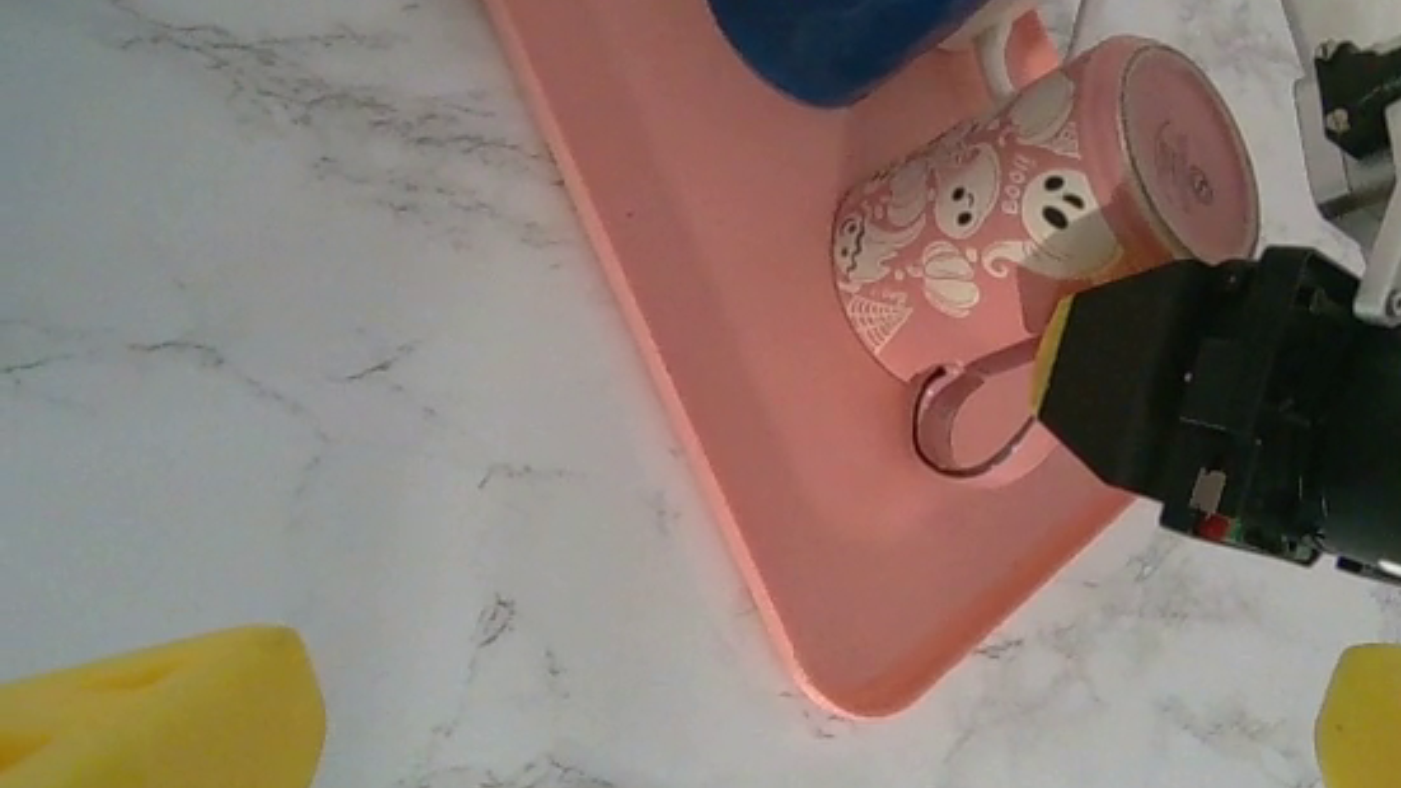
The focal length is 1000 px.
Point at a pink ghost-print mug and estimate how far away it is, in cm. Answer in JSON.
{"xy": [1109, 169], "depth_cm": 27.0}
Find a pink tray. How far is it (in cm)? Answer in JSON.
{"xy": [883, 568], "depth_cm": 33.6}
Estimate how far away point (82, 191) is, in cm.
22.0
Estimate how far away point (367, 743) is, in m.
0.229
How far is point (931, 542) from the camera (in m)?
0.354
